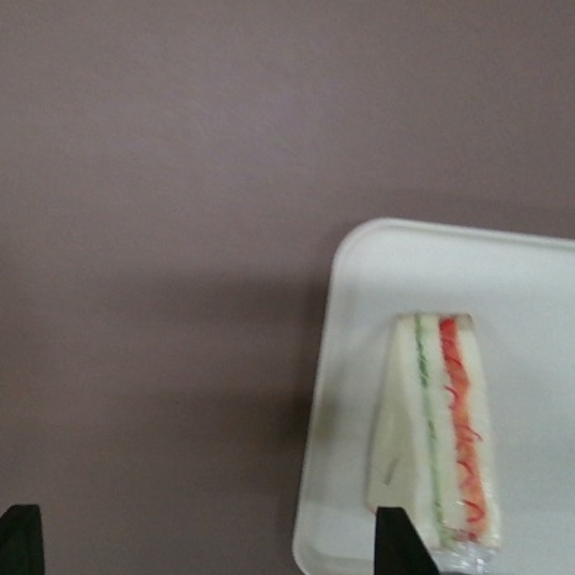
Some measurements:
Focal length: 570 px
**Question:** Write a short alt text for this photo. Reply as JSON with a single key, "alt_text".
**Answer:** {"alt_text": "A wrapped sandwich wedge on a white tray, with dark gripper fingers at the bottom edge of the view."}

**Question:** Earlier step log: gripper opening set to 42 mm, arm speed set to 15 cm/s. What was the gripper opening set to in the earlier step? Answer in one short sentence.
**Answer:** The gripper opening was set to 42 mm.

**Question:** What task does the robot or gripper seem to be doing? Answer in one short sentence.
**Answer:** It seems to be either picking up the sandwich from the white tray or placing it there.

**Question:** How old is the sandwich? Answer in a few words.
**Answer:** Can't tell from the photo.

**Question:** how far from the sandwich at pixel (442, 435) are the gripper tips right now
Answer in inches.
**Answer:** around 8.0 inches

